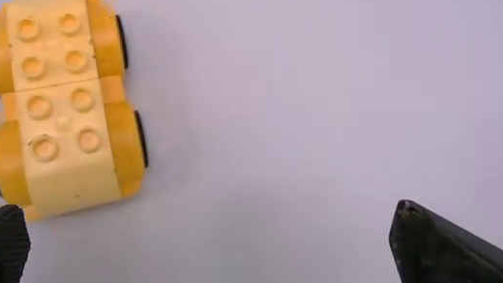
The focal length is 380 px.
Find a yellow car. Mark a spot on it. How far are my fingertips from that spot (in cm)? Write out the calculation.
Where the fingertips would meet: at (208, 224), depth ~ 9.5 cm
Yellow car: at (65, 105), depth ~ 14.4 cm
Ahead = object depth - fingertip depth = 14.4 - 9.5 = 4.9 cm
Right of the fingertips ~ -5.4 cm
Down from the fingertips ~ -2.7 cm
Total distance = sqrt(ahead**2 + right**2 + down**2) = sqrt(4.9**2 + (-5.4)**2 + (-2.7)**2) = 7.8 cm
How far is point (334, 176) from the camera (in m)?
0.200
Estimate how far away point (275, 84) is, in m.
0.208
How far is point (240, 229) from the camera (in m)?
0.182
